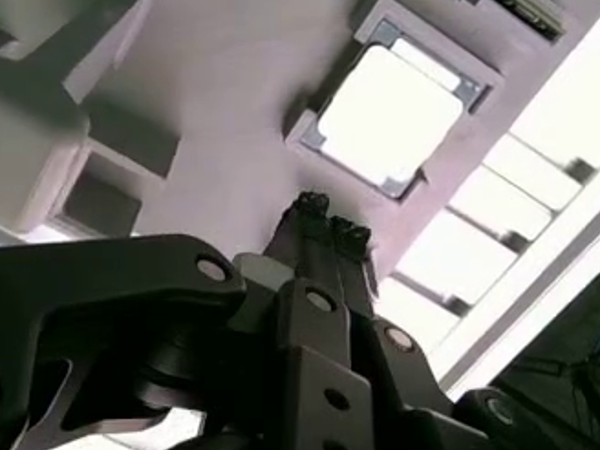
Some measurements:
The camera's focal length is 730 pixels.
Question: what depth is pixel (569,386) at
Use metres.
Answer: roughly 1.299 metres

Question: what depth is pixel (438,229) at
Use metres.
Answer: roughly 0.322 metres

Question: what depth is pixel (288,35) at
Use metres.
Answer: roughly 0.276 metres

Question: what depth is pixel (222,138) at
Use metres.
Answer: roughly 0.292 metres

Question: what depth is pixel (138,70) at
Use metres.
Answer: roughly 0.279 metres

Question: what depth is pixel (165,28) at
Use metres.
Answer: roughly 0.273 metres

